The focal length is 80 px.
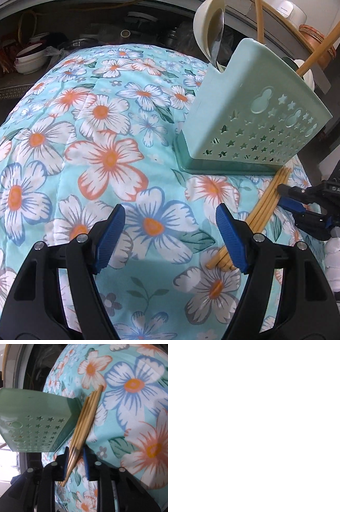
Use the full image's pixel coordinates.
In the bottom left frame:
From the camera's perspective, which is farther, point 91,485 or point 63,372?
point 63,372

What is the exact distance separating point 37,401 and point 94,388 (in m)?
0.073

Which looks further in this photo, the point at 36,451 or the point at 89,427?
the point at 36,451

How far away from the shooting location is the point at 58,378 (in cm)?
18.7

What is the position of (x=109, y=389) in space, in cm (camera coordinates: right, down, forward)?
(2.8, -4.0, 7.4)

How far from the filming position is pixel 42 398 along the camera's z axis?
3.08 inches

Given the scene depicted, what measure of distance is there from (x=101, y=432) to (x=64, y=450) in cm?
10.1

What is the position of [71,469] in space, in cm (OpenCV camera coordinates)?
(-2.0, 7.1, 12.1)

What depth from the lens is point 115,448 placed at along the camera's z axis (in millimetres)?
71

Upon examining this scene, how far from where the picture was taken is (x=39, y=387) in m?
0.704

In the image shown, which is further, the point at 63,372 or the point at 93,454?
the point at 63,372

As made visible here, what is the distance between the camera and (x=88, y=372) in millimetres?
96

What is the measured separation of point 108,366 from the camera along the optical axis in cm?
6.6

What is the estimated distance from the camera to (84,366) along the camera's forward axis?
9.9 centimetres

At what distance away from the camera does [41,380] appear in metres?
0.611

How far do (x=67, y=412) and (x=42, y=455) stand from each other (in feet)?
1.085

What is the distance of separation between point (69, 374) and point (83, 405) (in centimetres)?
9.7
